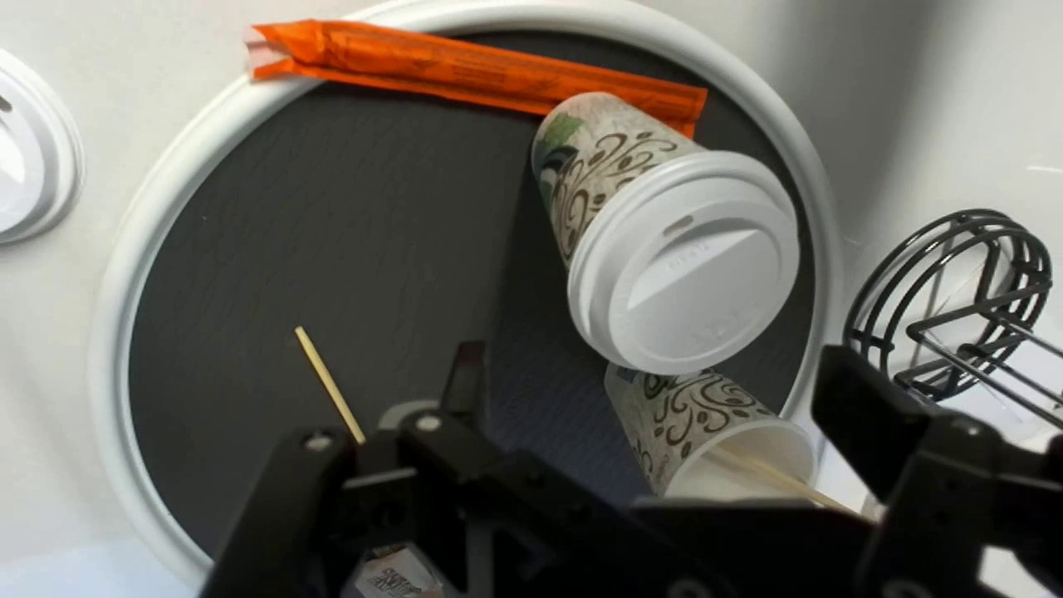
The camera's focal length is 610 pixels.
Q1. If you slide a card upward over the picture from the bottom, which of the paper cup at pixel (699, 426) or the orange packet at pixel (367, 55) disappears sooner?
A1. the paper cup

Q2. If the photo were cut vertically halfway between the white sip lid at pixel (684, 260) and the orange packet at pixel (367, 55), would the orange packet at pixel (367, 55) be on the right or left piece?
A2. left

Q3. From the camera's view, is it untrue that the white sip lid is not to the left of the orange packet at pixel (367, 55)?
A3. no

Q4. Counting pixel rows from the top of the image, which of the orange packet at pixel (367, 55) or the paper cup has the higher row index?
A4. the paper cup

